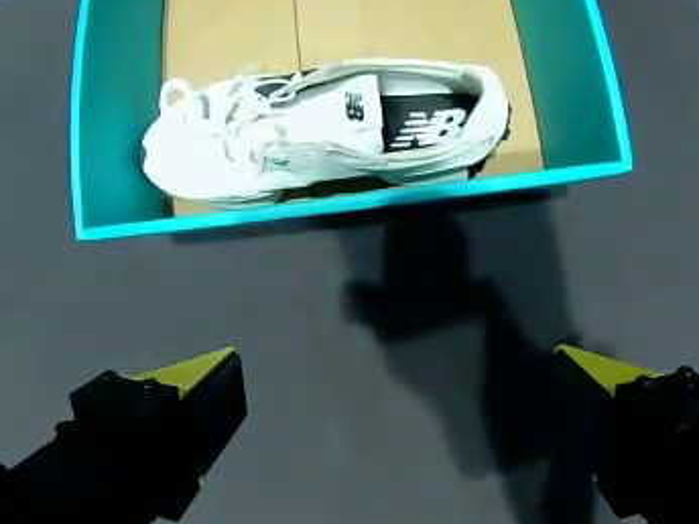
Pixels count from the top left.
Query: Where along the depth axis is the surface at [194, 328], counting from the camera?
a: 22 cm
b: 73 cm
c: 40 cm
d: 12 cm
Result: c
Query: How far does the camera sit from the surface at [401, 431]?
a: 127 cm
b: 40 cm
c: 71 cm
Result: b
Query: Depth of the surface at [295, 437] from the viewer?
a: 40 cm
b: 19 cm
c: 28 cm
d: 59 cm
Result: a
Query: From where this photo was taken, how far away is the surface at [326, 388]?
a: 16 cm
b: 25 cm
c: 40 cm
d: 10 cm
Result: c
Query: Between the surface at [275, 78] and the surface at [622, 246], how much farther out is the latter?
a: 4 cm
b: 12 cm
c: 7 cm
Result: c
